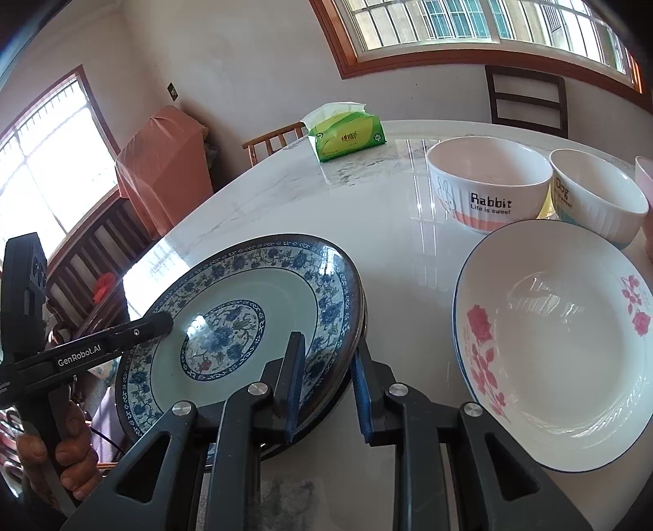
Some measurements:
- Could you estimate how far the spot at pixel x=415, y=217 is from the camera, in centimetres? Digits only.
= 23.4
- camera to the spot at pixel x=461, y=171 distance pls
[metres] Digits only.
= 0.210
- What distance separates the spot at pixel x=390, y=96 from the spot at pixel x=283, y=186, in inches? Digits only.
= 36.9
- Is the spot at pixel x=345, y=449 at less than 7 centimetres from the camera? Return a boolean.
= False
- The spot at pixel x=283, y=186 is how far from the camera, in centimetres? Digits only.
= 40.8
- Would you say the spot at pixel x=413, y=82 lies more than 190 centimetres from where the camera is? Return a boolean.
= False
